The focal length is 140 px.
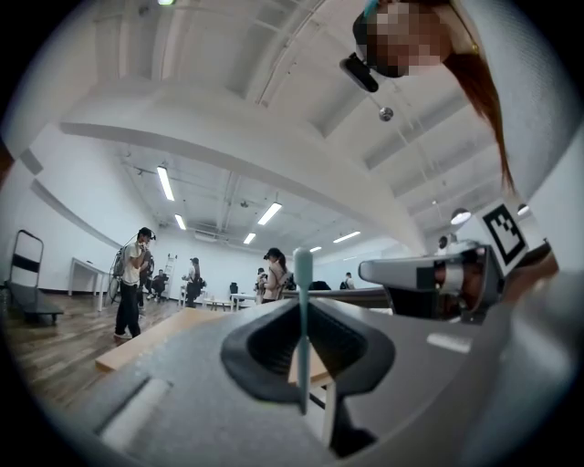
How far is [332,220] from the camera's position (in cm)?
479.8

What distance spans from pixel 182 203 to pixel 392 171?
5.952 meters

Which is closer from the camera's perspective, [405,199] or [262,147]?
[262,147]

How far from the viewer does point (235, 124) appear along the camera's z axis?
3.858 ft

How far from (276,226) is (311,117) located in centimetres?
393.2

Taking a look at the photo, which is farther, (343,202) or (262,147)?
(343,202)

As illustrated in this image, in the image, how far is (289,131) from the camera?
5.225 ft

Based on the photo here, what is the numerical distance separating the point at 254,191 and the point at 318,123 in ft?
7.415

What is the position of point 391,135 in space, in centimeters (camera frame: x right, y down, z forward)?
(180.0, -182.1, 193.1)

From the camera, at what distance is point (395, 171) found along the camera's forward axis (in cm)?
263.8

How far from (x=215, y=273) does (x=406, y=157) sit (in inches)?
254.76

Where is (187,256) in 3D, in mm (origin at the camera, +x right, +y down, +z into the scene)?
(-3778, 851, 4114)

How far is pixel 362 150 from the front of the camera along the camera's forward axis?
233.7 cm

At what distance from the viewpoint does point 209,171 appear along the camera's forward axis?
2607 millimetres

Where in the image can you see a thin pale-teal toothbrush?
(302,273)

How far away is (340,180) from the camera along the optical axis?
1882mm

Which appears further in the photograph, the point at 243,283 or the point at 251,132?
the point at 243,283

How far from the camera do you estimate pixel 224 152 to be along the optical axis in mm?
1037
